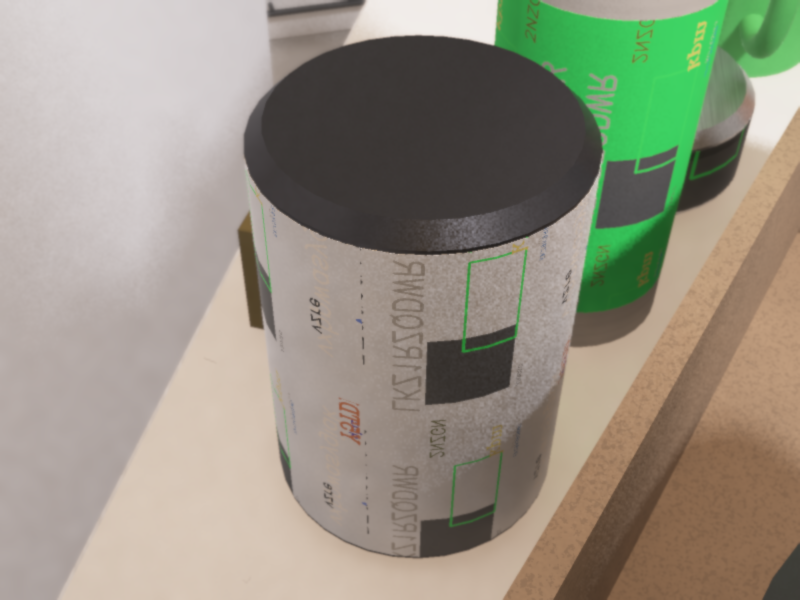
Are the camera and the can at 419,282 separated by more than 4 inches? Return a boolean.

True

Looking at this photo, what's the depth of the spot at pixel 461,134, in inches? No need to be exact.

The z-distance from the camera to the spot at pixel 461,134 is 8 inches.

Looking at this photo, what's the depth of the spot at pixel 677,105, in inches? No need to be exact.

The spot at pixel 677,105 lies at roughly 10 inches from the camera.

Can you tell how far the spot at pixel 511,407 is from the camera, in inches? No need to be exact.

From where the picture was taken, the spot at pixel 511,407 is about 9 inches away.

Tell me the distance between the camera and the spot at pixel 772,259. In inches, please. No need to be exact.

From the viewpoint of this photo, the spot at pixel 772,259 is 12 inches away.

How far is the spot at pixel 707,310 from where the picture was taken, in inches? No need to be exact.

The range from the camera to the spot at pixel 707,310 is 9 inches.

